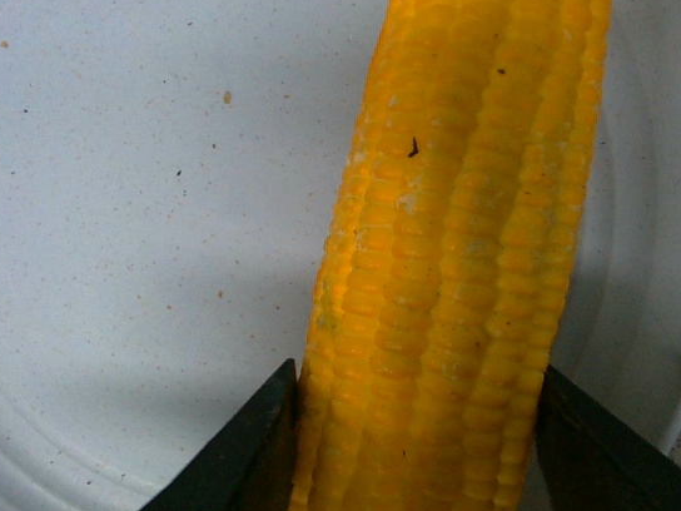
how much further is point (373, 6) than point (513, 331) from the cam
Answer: 0.047 m
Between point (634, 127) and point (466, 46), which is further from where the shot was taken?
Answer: point (634, 127)
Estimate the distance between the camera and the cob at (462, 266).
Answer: 0.078 m
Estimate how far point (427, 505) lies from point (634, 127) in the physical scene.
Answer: 0.088 m
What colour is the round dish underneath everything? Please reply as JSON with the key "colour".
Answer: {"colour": "white"}
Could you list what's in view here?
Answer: There's a yellow corn cob, a pale plate or dish with small dark and brown specks on it, and two dark gripper fingers.
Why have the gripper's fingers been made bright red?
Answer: They aren't red; the gripper's fingers in view are black.
